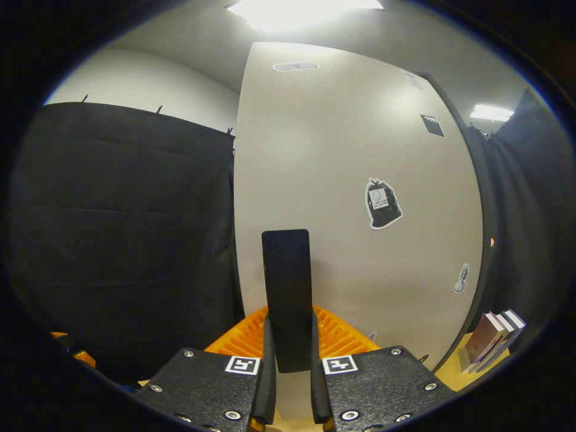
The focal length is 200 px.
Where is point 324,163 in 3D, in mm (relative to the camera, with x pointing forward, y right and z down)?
(182, 36, -59)

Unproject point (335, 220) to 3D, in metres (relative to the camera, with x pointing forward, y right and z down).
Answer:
(0.171, 0.043, 0.005)

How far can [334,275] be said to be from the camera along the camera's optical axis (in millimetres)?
164

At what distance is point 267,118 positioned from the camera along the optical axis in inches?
8.34

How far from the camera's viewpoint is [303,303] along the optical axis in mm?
115

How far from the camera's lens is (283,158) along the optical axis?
0.634ft

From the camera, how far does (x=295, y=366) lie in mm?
104

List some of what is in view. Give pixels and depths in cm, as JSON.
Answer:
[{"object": "pale grey cabinet door", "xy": [351, 198], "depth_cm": 17.1}, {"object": "black bar handle", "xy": [286, 294], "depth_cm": 11.6}]

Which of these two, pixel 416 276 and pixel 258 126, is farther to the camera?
pixel 258 126

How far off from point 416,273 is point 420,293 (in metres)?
0.025

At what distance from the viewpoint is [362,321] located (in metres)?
0.149

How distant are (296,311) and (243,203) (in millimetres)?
131

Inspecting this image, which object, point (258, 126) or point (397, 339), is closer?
point (397, 339)

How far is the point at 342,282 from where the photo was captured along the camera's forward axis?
0.161m

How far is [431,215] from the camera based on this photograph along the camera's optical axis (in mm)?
149

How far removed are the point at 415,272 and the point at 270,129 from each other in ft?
0.766

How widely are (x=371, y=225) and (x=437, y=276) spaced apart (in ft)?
0.311
